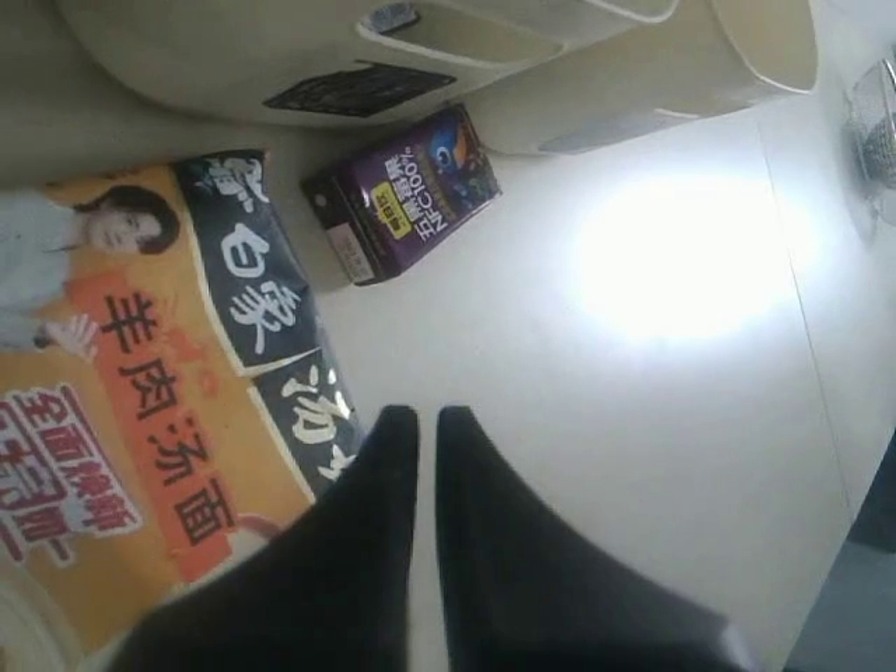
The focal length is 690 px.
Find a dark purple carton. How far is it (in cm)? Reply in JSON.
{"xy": [387, 203], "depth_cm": 28.6}
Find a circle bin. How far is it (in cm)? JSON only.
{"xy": [723, 56], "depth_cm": 27.9}
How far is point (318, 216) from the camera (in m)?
0.29
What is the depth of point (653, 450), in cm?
46.8
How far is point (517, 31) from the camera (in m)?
0.21
